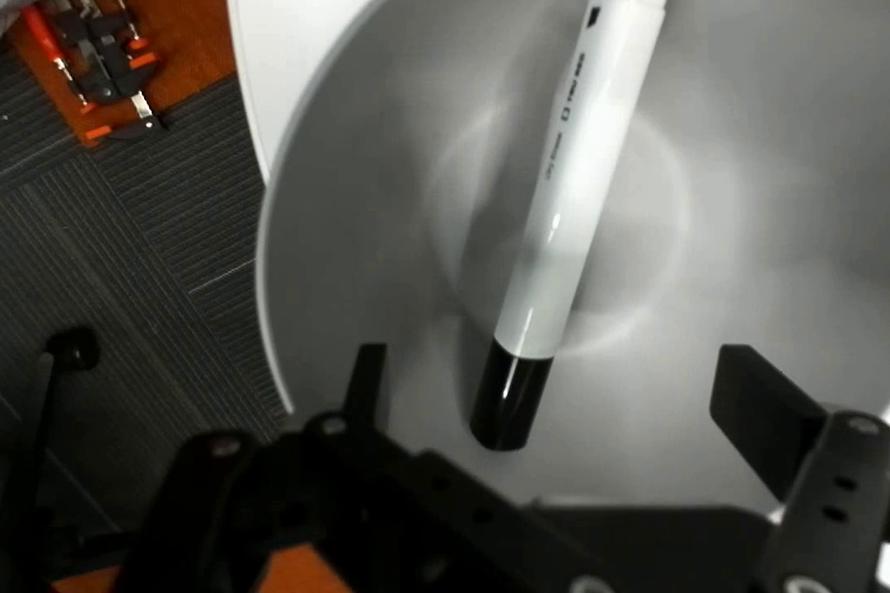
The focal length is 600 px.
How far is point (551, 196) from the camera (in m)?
0.17
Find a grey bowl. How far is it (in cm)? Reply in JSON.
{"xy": [365, 206], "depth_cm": 16.6}
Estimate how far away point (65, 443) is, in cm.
103.2
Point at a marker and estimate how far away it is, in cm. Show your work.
Position in the image: (575, 181)
Edge pixels: (530, 210), (595, 230)
Span in the image = √((595 − 530)² + (230 − 210)²) = 68 px
Actual span ≈ 1.9 cm
Depth = focal length × actual span / span in the image = 600 × 1.9 / 68 = 16.8 cm
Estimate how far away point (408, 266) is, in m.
0.19
